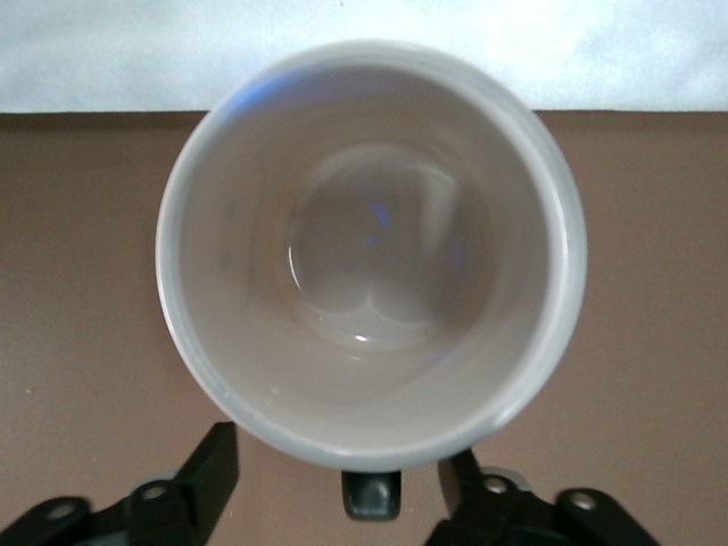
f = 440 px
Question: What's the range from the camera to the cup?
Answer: Around 17.8 cm.

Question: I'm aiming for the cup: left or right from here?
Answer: Pretty sure it's right.

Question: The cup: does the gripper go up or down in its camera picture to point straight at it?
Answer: Up, in the image.

